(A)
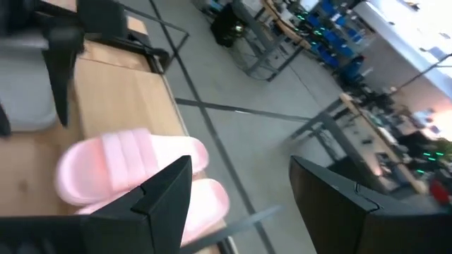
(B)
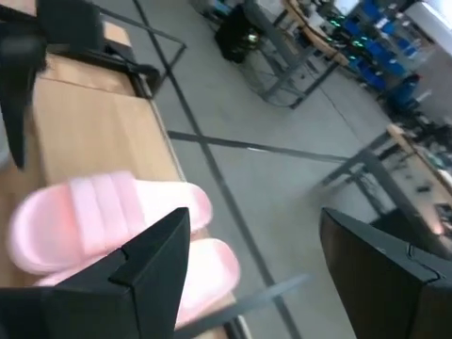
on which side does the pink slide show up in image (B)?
Left

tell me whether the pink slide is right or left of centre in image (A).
Left

